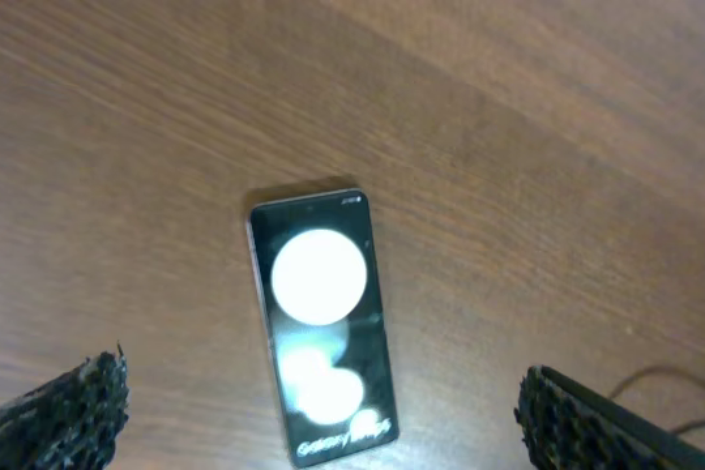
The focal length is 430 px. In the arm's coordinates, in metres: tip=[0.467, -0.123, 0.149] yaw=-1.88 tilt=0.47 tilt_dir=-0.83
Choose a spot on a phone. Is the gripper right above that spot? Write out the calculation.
Phone: at (311, 236)
Spot straight below the gripper: (263, 280)
Gap right in the image ≈ 0.027 m
Gap up in the image ≈ 0.025 m
Image right, in the arm's axes = (cos(yaw), sin(yaw)) = (cos(-1.88), sin(-1.88)) = (-0.304, -0.953)
Image up, in the arm's axes = (-sin(yaw), cos(yaw)) = (0.953, -0.304)
Move = gap right * image right + gap up * image up = 0.027 * (-0.304, -0.953) + 0.025 * (0.953, -0.304) = (0.016, -0.033) m
Target = tip + move = (0.467, -0.123) + (0.016, -0.033) = (0.483, -0.156) m
Distance to move = sqrt(0.016^2 + (-0.033)^2) = 0.037 m
Lined up (within 0.02 m)? 0.037 >= 0.02, so no
